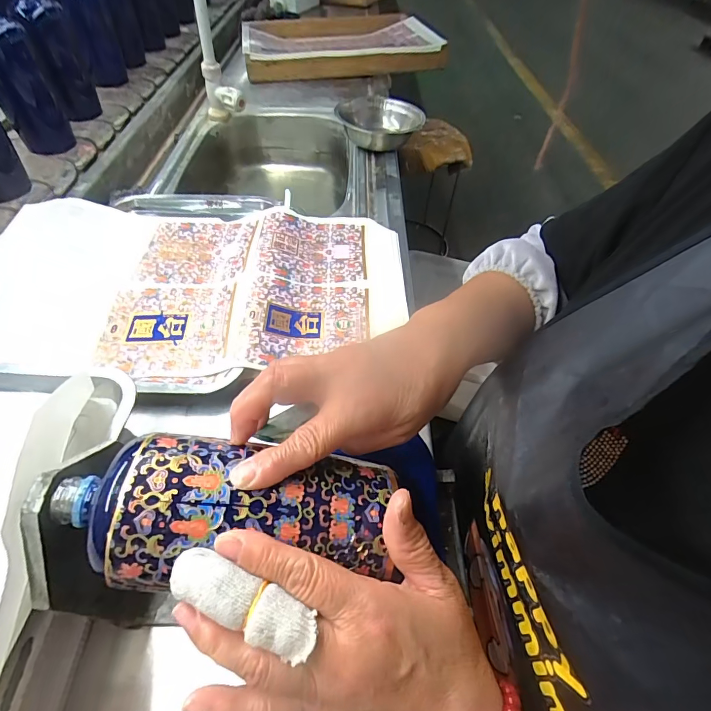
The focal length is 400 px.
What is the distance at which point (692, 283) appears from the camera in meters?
0.188

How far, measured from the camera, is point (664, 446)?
17.2 cm

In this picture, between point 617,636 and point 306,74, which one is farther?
point 306,74

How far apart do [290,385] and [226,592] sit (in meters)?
0.101

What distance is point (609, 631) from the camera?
164mm

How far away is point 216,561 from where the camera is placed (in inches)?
7.37

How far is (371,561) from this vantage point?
21.9 cm

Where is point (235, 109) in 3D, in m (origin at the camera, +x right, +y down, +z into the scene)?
(-0.261, -0.534, 0.862)

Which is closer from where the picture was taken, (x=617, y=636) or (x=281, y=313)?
(x=617, y=636)

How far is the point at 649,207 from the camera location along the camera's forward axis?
0.772 ft

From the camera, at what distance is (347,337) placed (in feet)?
1.452

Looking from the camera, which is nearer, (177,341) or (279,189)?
(177,341)

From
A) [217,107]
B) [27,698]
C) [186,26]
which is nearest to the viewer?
[27,698]

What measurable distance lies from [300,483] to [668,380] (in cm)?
17.6

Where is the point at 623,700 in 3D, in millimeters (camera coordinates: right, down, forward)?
(113, 146, 168)

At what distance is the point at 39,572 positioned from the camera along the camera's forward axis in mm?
213

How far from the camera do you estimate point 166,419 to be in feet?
1.359

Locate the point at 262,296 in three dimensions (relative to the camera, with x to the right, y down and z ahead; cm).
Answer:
(-10.8, -6.8, 45.9)

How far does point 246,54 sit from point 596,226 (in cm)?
110.5

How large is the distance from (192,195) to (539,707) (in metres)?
0.676

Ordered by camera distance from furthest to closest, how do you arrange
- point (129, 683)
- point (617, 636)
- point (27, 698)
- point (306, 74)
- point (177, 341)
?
point (306, 74) > point (177, 341) > point (129, 683) > point (27, 698) > point (617, 636)

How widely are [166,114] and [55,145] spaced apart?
0.287 m

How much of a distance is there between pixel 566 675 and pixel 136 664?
33.8 cm
